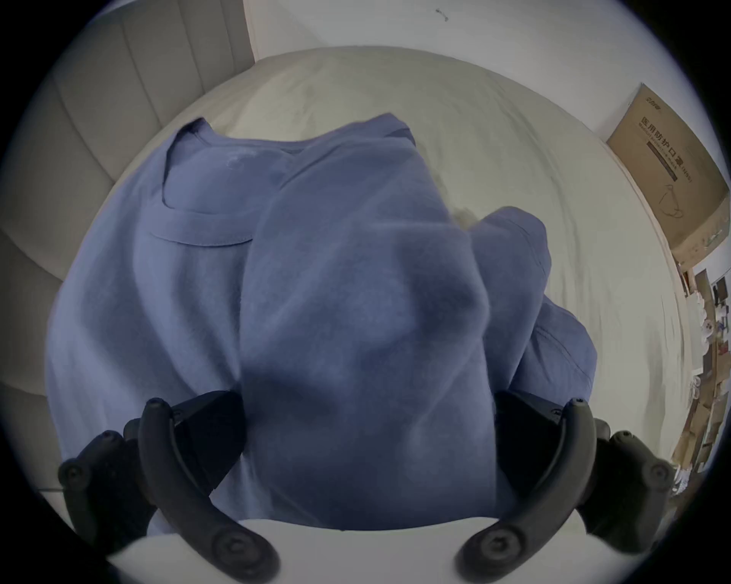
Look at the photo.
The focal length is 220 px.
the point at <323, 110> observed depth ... 13.6 cm
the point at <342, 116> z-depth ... 13.2 cm
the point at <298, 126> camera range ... 12.6 cm
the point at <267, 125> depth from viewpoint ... 12.9 cm
